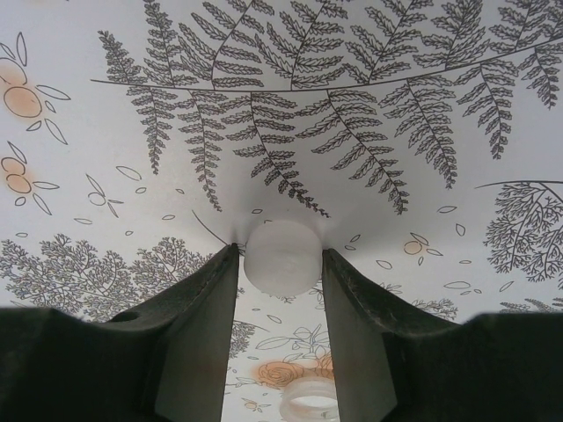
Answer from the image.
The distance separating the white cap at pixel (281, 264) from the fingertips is 1.1 cm.
